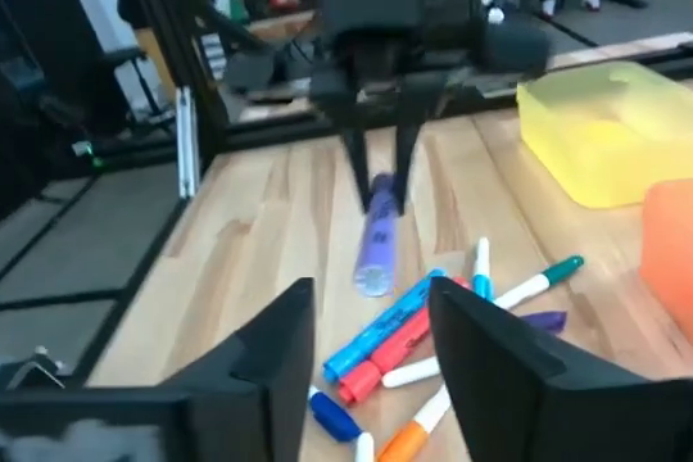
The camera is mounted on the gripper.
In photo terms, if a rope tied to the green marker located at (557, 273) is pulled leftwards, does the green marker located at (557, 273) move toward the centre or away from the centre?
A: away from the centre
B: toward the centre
B
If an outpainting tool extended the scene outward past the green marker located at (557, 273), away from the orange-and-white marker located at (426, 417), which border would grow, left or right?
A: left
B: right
B
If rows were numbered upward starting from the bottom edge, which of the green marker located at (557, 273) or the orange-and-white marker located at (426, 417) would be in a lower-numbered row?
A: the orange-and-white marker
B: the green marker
A
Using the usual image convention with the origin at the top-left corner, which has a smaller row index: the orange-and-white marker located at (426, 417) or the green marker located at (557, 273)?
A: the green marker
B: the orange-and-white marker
A
